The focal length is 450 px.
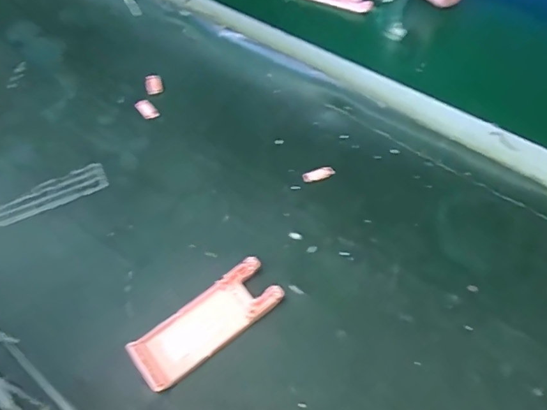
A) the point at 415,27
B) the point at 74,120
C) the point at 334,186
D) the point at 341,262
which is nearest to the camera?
the point at 341,262

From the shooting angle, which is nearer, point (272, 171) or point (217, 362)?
point (217, 362)

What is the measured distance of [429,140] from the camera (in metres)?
0.407

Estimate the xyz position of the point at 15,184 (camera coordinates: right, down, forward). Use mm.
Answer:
(-217, -18, 405)

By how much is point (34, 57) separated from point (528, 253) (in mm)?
509

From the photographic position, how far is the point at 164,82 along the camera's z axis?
1.510 feet

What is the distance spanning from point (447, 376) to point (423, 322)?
0.039 m

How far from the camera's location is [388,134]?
0.415 meters

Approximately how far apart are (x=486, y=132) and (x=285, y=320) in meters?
0.256

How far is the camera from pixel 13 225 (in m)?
0.390

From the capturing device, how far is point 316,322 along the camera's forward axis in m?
0.337

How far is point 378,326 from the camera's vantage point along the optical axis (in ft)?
1.100

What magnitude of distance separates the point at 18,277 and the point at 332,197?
0.830ft

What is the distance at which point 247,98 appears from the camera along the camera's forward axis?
439mm

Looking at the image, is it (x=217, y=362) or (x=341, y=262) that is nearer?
(x=217, y=362)

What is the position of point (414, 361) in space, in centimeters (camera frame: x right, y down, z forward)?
(10.2, 11.2, 32.3)

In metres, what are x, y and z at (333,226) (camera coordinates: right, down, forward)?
(0.051, 0.017, 0.378)

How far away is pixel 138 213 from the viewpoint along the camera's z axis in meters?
0.386

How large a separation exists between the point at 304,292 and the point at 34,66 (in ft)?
1.183

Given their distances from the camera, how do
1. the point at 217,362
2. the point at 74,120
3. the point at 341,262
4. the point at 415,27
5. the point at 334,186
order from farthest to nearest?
the point at 415,27 → the point at 74,120 → the point at 334,186 → the point at 341,262 → the point at 217,362

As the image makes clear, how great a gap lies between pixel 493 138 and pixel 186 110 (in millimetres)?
292

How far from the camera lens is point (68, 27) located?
1.674ft

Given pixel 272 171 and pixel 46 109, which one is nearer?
pixel 272 171
